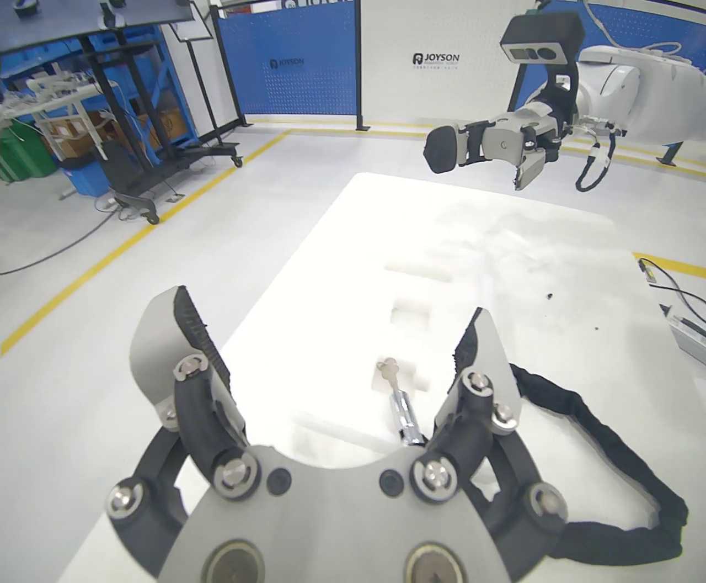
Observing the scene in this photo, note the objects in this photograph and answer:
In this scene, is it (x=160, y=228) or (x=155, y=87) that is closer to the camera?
(x=160, y=228)

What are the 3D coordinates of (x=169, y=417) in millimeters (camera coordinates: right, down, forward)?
(-51, 37, 77)

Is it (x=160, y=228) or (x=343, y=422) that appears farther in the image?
(x=160, y=228)

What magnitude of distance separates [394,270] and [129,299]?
4.717ft

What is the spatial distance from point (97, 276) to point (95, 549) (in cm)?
170.4

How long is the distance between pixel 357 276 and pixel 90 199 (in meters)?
2.937

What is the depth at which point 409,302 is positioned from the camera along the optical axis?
0.345 meters

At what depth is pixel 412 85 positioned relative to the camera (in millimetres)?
2396

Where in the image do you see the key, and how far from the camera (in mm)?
(389, 368), 283 mm

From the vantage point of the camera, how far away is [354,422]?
0.241m

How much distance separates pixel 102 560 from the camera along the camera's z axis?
0.627 ft

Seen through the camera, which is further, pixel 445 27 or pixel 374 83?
pixel 374 83

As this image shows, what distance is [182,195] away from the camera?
2015mm

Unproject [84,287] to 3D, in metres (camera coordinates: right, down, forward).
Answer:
(-1.375, -0.046, 1.358)

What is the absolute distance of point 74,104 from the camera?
63.00 inches

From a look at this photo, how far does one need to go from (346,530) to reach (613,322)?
49.9 cm

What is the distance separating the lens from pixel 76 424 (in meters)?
0.872

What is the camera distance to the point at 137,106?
200.0cm
